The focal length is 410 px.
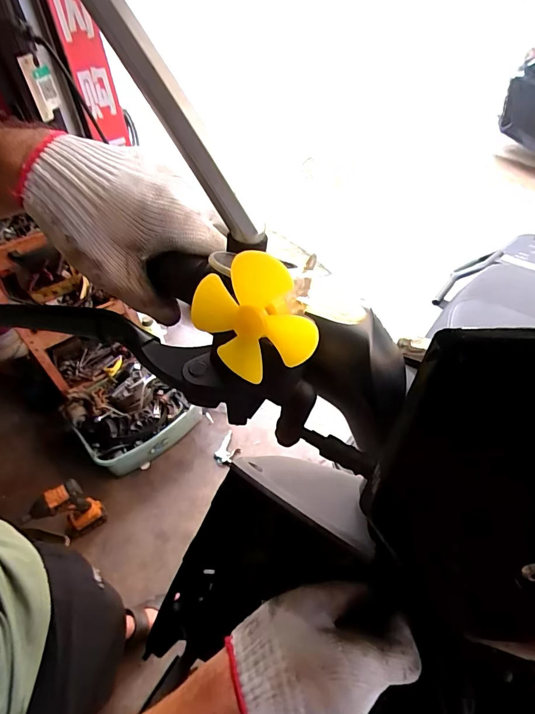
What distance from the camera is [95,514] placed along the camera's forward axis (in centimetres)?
135.1

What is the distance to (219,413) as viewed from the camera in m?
1.624

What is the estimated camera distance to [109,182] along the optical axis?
0.243 m

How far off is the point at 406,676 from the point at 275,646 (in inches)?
3.44

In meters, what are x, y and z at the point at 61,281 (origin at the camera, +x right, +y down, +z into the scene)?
(-0.762, -0.279, 1.504)

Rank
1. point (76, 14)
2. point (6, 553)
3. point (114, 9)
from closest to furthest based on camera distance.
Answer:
point (114, 9) < point (6, 553) < point (76, 14)

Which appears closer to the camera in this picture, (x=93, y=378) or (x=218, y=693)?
(x=218, y=693)

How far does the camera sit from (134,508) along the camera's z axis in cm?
141.7

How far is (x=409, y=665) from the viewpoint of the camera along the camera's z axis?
0.887ft

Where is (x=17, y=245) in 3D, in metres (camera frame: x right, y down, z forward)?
(-0.695, -0.310, 1.135)

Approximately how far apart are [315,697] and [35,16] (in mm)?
1679

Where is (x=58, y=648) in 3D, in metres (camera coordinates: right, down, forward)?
(-0.262, 0.365, 0.511)

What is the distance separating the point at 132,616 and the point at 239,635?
1.069 m

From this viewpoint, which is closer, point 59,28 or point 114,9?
point 114,9

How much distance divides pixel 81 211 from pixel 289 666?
0.319m

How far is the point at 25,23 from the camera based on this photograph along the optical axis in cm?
118.2

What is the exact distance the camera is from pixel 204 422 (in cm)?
162.5

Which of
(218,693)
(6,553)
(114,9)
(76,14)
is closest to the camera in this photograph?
(114,9)

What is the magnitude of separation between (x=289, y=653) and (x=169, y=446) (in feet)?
4.354

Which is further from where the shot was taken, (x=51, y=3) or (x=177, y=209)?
(x=51, y=3)

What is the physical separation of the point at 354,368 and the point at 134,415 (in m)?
1.285

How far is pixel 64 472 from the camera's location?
58.95 inches

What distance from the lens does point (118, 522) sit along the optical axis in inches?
54.65
